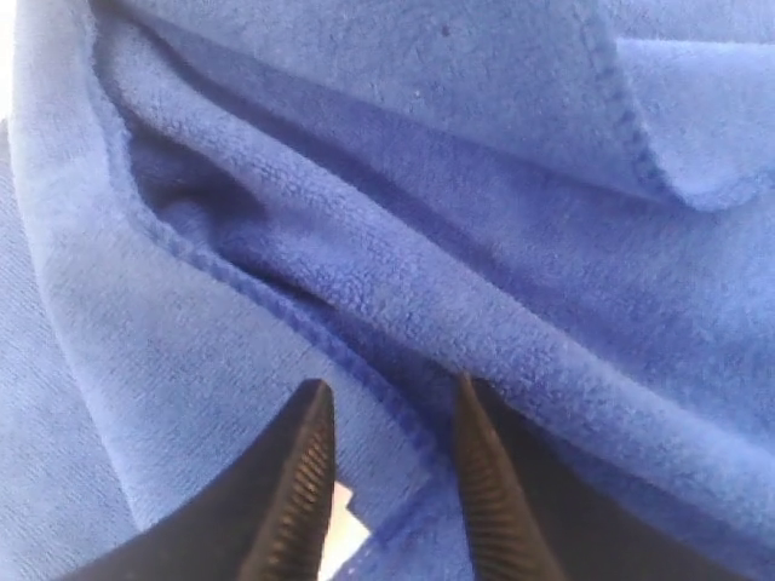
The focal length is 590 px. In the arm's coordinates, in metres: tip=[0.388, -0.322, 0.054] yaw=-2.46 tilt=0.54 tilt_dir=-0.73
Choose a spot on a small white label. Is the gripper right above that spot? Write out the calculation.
Small white label: pixel (342, 533)
Spot straight below the gripper: (394, 421)
Offset right in the picture ≈ -0.010 m
Offset up in the picture ≈ -0.022 m
Picture right, in the arm's axes = (cos(yaw), sin(yaw)) = (cos(-2.46), sin(-2.46)) = (-0.777, -0.630)
Picture up, in the arm's axes = (-sin(yaw), cos(yaw)) = (0.630, -0.777)
Move = offset right * picture right + offset up * picture up = -0.010 * (-0.777, -0.630) + (-0.022) * (0.630, -0.777) = (-0.006, 0.023) m
Goal = tip + move = (0.388, -0.322) + (-0.006, 0.023) = (0.382, -0.299) m
Length of the move = sqrt((-0.006)^2 + 0.023^2) = 0.024 m
Lined up (within 0.02 m)? 0.024 >= 0.02, so no
